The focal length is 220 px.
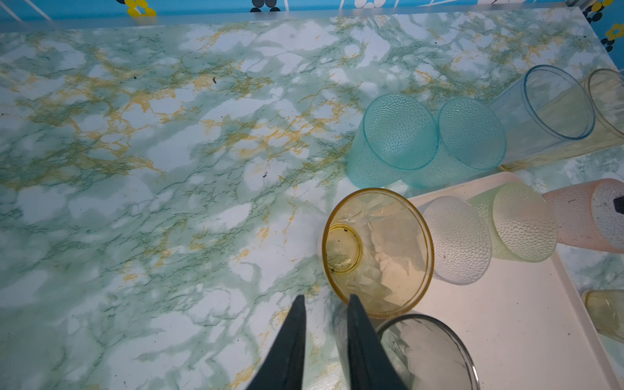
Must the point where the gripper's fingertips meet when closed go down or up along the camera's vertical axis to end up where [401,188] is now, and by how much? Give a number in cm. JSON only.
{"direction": "up", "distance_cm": 4.1}

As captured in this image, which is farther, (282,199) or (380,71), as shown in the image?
(380,71)

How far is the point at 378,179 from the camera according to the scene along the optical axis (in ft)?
0.790

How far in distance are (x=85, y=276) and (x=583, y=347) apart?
62.5cm

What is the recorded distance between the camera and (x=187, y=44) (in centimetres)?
33.0

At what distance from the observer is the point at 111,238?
250 mm

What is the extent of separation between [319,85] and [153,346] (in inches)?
14.60

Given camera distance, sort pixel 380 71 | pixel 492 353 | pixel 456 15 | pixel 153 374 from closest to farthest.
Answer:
pixel 153 374 < pixel 492 353 < pixel 380 71 < pixel 456 15

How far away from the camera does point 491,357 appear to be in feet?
0.908

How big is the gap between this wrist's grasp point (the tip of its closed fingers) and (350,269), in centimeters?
19.4

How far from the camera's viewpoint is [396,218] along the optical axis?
0.616 ft

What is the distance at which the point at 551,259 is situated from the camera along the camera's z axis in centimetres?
32.5

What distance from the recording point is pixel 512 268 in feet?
1.028

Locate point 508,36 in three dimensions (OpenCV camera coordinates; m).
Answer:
(0.382, -0.282, 0.454)

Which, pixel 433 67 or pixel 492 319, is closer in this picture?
pixel 492 319

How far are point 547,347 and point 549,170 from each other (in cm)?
25.8

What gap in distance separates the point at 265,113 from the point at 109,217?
222 millimetres

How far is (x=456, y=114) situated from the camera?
23.5cm

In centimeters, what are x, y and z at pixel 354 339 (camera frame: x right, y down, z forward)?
(0.9, 4.8, 7.1)

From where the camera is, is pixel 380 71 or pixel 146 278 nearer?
pixel 146 278

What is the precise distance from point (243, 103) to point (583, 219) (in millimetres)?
452

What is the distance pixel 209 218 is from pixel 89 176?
5.80 inches

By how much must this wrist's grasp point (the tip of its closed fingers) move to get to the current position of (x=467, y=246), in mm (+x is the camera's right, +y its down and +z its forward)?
(134, 7, 111)

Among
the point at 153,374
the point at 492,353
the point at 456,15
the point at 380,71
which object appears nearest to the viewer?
the point at 153,374

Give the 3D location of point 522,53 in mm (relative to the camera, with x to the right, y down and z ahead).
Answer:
(404, -245, 447)

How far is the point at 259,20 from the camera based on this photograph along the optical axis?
1.192 feet

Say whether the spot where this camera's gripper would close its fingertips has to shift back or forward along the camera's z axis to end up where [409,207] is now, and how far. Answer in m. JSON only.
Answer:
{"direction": "forward", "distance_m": 0.072}
